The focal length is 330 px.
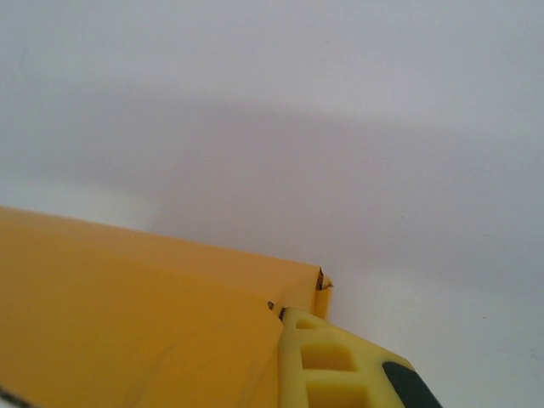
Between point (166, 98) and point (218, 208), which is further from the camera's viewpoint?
point (166, 98)

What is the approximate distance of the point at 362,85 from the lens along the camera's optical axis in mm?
291

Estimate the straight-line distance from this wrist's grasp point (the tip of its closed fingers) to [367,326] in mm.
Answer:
145

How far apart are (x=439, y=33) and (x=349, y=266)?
9.22 inches

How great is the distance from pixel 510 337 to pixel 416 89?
199mm

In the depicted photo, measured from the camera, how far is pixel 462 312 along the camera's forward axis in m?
0.213

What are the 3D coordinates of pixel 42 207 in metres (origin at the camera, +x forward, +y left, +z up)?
(0.286, 0.201, -0.004)

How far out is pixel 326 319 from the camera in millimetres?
221

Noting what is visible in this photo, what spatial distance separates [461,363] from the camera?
20.2 centimetres

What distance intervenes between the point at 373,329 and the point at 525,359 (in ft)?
0.293

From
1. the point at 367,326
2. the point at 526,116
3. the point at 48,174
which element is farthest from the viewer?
the point at 48,174

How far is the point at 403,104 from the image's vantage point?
27.8 cm

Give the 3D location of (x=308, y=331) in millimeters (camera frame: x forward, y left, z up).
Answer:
(76, -8, -30)

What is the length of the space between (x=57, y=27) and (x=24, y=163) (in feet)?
0.593

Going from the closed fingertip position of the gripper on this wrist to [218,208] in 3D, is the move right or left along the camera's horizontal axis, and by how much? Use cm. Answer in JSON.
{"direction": "left", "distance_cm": 4.4}

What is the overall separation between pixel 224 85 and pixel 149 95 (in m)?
0.075

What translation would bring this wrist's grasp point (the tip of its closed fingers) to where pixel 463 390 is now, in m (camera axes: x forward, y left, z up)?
(0.103, -0.113, -0.076)

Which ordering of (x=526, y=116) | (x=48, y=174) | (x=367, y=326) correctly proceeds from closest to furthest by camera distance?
1. (x=367, y=326)
2. (x=526, y=116)
3. (x=48, y=174)

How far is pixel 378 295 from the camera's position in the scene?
22.3cm

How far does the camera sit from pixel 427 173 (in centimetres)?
25.2

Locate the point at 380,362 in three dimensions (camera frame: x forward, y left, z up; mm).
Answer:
(63, -20, -31)

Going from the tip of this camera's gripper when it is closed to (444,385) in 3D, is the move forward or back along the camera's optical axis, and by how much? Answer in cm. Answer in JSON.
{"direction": "forward", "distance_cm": 10.5}

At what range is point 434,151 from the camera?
0.258 metres

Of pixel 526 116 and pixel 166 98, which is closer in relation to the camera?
pixel 526 116

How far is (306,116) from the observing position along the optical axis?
0.286 m

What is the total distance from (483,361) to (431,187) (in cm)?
11.9

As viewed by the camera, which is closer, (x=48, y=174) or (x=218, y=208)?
(x=218, y=208)
